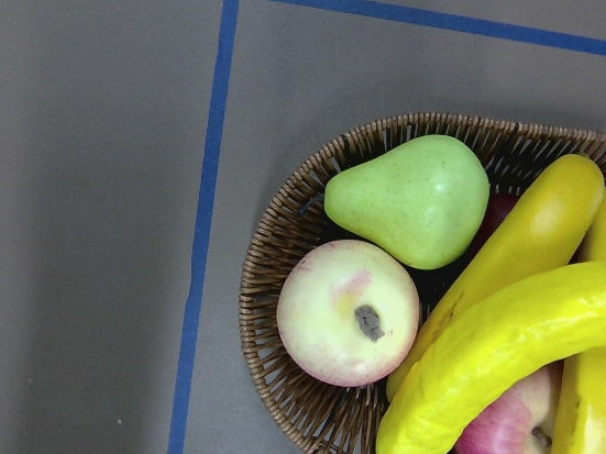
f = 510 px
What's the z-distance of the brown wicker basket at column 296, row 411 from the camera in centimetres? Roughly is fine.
31 cm
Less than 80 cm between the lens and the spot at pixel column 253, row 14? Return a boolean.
true
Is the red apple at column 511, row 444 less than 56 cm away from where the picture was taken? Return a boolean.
true
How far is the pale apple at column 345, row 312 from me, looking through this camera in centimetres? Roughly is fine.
26 cm
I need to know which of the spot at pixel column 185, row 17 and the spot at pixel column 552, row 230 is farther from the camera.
the spot at pixel column 185, row 17
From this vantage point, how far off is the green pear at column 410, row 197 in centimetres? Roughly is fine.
27 cm
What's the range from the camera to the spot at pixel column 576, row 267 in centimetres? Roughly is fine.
22 cm
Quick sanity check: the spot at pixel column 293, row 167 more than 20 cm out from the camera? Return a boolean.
true
